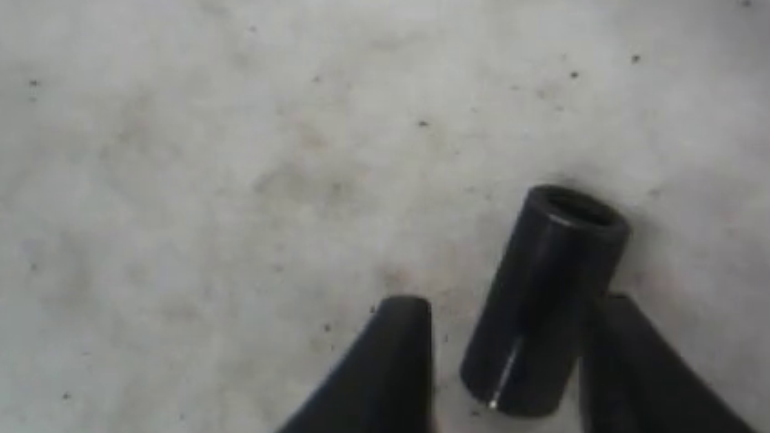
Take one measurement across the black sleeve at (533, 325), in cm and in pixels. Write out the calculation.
Physical size: about 3.7 cm
Edges: (500, 410), (586, 195)
Size in pixels = sqrt((586 - 500)^2 + (410 - 195)^2) = 232 px
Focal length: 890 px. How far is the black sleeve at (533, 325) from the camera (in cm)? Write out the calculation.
Depth = focal length * physical size / size in pixels = 890 * 3.7 / 232 = 14.2 cm
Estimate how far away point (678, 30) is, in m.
0.145
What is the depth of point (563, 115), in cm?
14.9
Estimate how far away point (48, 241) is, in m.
0.160
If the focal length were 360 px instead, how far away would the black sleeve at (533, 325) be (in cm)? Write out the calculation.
Depth = focal length * physical size / size in pixels = 360 * 3.7 / 232 = 5.7 cm
